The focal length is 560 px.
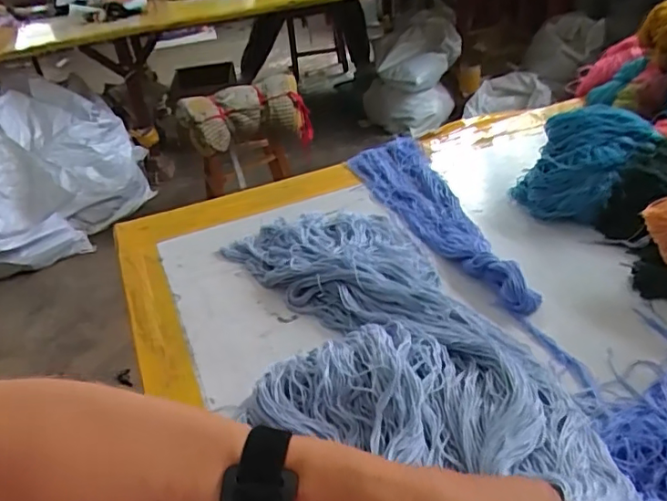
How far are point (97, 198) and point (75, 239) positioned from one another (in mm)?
242

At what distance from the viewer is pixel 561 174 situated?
2.114ft

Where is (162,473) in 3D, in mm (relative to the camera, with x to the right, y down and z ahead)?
(-81, 105, 262)

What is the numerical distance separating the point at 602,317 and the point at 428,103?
2.084 metres

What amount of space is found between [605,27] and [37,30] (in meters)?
2.472

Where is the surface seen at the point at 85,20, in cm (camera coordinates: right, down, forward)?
(-103.4, -95.7, 229.0)

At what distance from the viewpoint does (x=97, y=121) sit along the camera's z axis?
2.114 metres

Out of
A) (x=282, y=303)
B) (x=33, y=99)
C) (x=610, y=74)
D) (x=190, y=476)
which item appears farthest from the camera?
(x=33, y=99)

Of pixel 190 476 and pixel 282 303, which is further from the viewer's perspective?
pixel 282 303

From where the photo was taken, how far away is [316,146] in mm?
2774

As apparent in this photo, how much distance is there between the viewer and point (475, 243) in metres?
0.597

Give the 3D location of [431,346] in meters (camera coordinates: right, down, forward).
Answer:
(0.079, 0.077, 0.449)

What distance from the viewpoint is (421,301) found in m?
0.508

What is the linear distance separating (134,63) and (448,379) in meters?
2.215

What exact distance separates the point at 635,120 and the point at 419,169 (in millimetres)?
267

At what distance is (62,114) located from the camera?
207.4 cm

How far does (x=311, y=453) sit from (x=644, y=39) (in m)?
0.902

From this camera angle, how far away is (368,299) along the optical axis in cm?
54.1

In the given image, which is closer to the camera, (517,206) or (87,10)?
(517,206)

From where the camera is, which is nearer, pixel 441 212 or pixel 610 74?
pixel 441 212

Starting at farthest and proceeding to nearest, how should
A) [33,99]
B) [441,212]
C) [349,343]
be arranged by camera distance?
[33,99], [441,212], [349,343]

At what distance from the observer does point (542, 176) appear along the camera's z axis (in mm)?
660

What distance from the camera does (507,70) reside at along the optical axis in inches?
104.09
